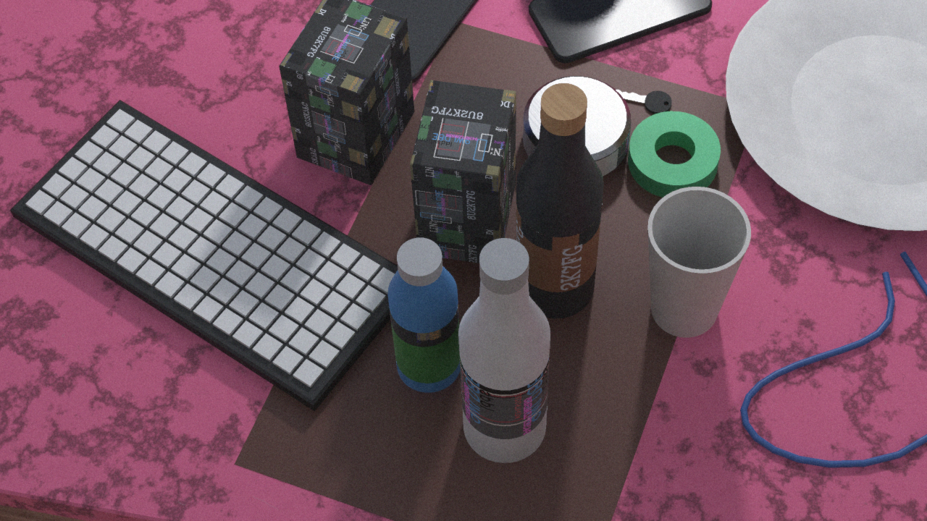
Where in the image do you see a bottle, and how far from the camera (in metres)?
[424, 318], 1.090 metres

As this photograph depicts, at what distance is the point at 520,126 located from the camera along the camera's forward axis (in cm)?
130.6

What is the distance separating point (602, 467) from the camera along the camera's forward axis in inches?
45.21

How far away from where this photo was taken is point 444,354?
114.1cm

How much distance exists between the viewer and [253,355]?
118.6cm

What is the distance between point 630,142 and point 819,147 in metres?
0.152

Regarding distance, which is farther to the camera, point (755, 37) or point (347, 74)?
point (755, 37)

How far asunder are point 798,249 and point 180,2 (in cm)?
56.3

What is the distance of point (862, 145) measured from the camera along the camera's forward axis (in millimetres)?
1284

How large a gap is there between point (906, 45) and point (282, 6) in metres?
0.526

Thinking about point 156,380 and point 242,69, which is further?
point 242,69

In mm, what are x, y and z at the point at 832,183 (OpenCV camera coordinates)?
(288, -60, 1259)

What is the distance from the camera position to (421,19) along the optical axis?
1.356 metres

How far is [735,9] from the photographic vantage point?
1365mm

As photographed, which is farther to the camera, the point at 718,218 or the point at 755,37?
the point at 755,37

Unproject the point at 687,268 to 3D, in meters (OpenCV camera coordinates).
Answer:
(0.153, 0.006, 1.103)

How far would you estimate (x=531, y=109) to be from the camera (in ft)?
4.171

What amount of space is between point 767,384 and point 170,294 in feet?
1.472
